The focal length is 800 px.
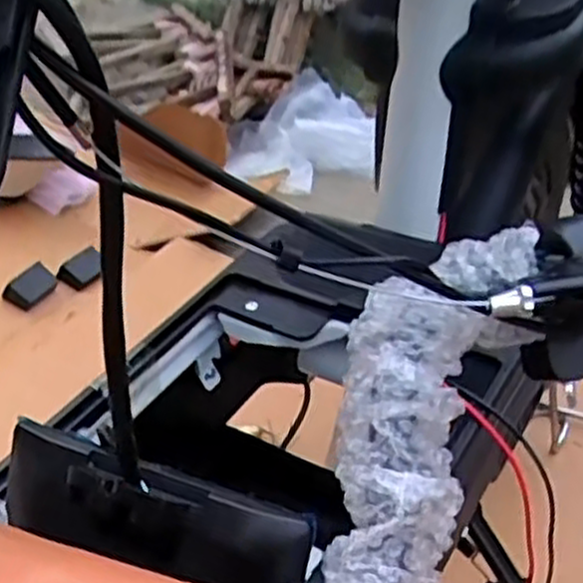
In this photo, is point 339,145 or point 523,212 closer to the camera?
point 523,212

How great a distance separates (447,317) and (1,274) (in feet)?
3.245

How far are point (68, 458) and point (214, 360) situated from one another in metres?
0.279

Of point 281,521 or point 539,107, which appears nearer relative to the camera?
point 281,521

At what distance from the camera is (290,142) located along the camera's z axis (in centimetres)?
171.6

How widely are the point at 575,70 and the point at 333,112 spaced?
115.1 centimetres

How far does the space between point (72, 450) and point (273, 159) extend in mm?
1359

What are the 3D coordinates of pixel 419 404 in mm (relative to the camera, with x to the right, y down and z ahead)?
(53, 47, 333)

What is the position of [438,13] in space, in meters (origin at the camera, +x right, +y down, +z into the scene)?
(0.094, -0.176, 0.537)

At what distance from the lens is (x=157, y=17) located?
210.8cm

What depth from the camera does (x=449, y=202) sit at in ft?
2.361

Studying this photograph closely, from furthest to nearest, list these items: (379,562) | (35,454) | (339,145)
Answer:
(339,145) > (35,454) > (379,562)

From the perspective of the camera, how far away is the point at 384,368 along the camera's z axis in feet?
1.095

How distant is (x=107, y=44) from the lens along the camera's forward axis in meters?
1.927

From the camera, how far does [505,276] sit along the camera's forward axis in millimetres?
371

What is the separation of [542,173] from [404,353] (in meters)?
0.575

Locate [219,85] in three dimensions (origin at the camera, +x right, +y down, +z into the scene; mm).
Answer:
(-147, -416, 1689)

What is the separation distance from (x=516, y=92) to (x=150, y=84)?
136.1 cm

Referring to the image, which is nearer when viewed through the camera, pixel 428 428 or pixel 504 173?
pixel 428 428

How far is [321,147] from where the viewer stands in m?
1.669

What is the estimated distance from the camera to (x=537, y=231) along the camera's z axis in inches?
15.01

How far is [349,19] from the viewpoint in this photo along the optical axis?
59.1cm

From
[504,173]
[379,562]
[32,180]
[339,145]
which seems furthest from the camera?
[339,145]
